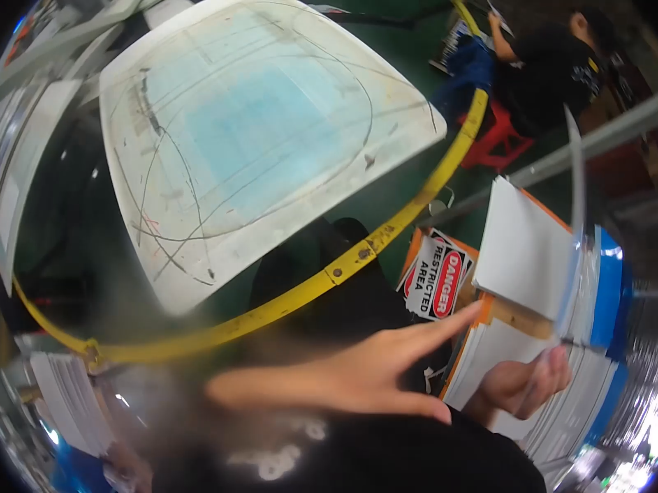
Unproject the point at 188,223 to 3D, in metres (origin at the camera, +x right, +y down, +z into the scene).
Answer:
(-0.222, -0.037, 0.352)

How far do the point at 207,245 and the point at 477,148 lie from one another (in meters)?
1.35

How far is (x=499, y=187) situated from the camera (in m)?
0.46

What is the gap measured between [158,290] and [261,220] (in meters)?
0.21

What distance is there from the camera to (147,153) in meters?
0.36

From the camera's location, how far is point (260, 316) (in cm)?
49.1

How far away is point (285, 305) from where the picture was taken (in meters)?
0.50

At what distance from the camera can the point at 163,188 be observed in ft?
1.17

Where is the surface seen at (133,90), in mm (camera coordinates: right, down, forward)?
(-470, -377, 377)

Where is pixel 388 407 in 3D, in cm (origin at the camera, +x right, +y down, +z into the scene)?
(4.3, 11.6, 15.3)

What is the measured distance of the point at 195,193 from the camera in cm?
35.8

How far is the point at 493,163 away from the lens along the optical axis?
1180mm

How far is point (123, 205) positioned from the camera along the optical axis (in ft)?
1.15

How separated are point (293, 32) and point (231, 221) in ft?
1.45

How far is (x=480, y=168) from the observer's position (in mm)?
1233
